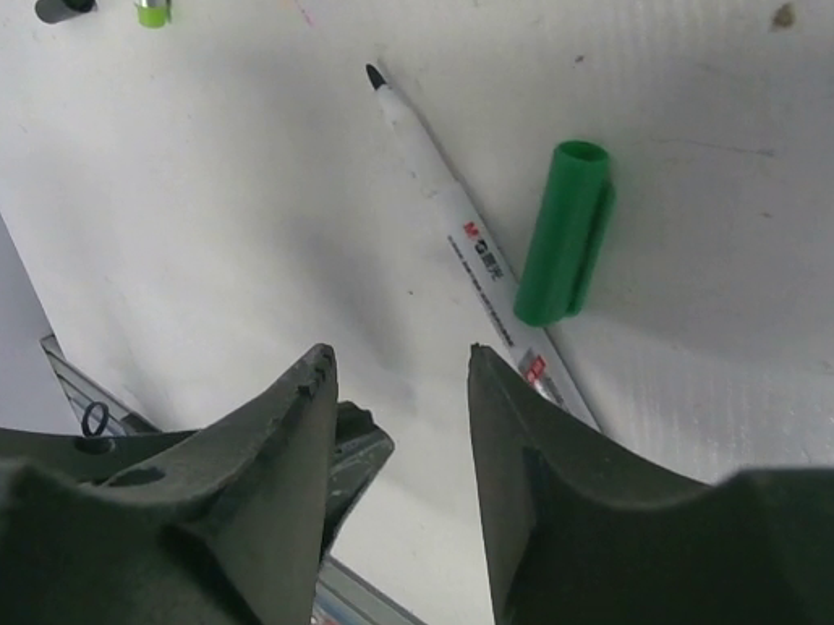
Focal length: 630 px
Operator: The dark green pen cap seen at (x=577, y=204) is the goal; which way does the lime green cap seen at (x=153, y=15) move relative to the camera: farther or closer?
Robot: closer
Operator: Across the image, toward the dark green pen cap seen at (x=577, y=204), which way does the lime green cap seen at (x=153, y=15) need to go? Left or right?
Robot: right
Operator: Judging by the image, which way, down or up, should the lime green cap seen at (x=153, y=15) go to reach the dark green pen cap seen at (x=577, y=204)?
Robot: down
